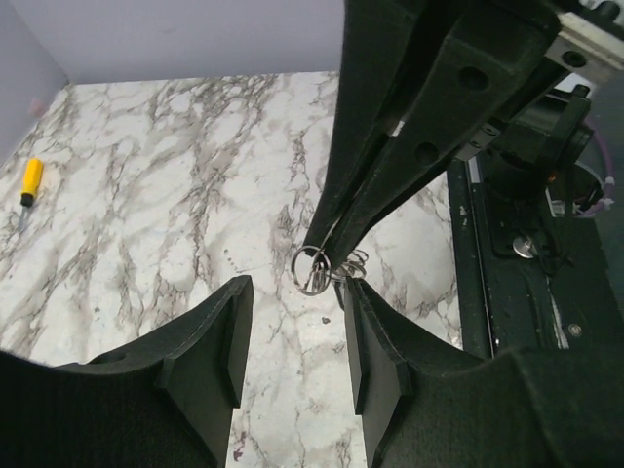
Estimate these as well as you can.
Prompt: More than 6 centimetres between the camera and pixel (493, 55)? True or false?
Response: True.

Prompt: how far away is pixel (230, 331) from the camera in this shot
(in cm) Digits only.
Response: 11.4

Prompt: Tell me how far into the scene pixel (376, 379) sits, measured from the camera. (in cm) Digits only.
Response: 8.8

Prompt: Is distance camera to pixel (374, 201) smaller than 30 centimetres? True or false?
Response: True.

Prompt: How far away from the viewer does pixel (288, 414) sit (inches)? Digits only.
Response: 14.3

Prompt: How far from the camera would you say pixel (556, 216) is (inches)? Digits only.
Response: 17.4

